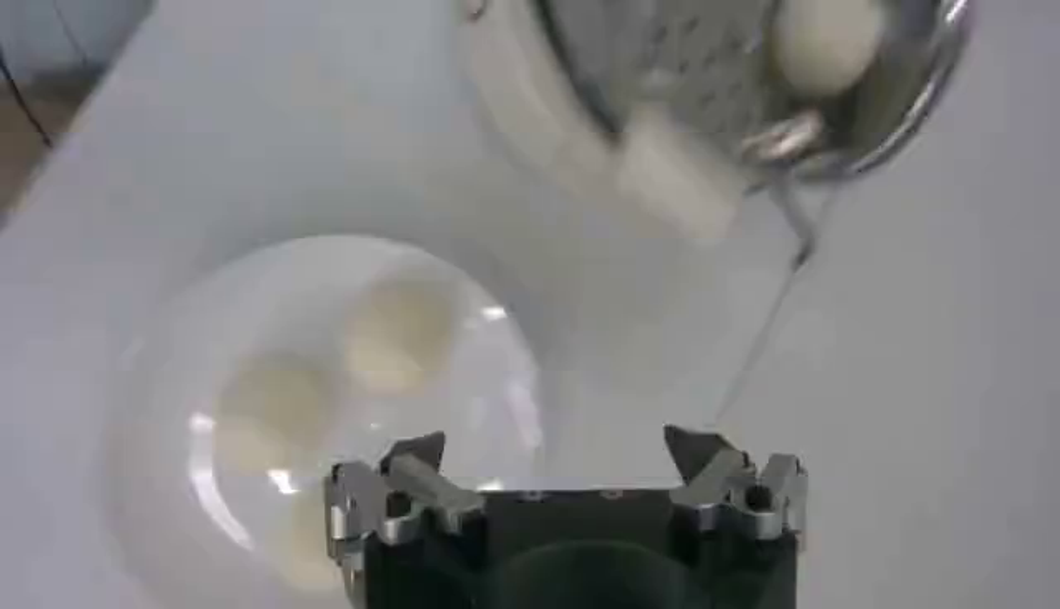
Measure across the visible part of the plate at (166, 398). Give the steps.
Actual size ≈ 29.7 cm
Edges: (127, 546), (486, 291)
Apparent size = √((486 − 127)² + (546 − 291)²) = 440 px
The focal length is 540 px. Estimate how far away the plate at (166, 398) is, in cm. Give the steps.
Depth = focal length × actual size ÷ apparent size = 540 × 29.7 ÷ 440 = 36.5 cm
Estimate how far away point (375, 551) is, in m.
0.117
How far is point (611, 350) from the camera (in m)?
0.512
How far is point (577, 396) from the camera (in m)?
0.501
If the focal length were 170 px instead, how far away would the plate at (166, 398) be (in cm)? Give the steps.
Depth = focal length × actual size ÷ apparent size = 170 × 29.7 ÷ 440 = 11.5 cm
